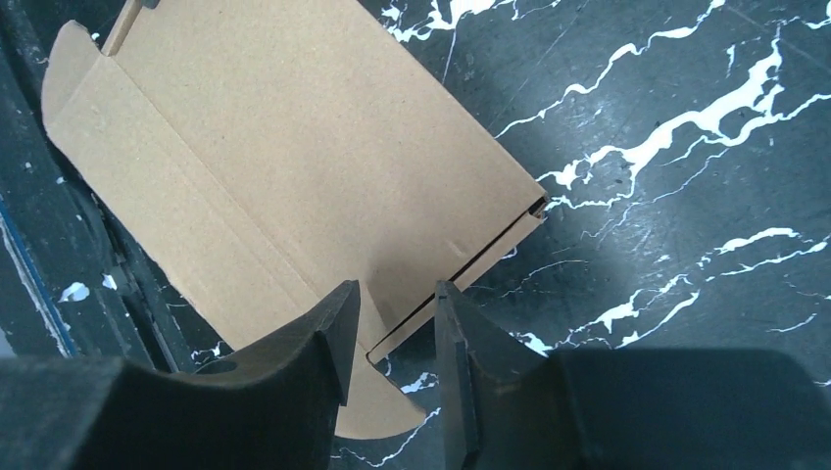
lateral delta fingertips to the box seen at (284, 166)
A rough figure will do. 4 centimetres left.
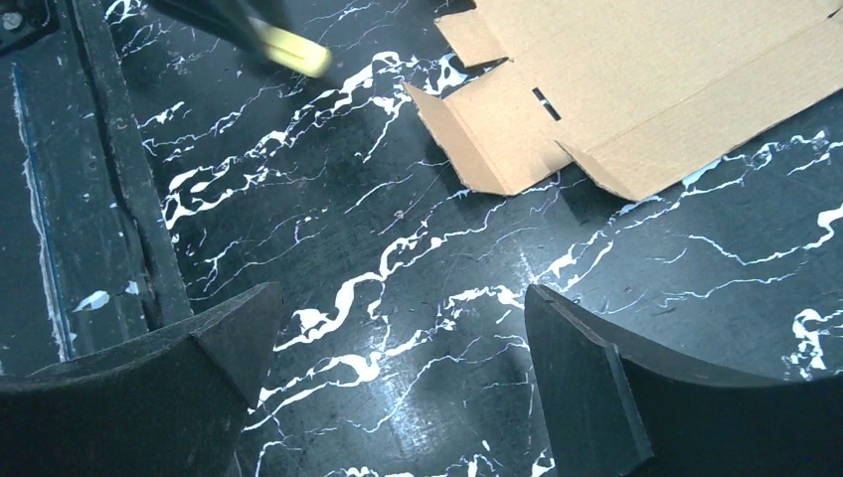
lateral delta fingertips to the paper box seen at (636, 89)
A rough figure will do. 15 centimetres right.
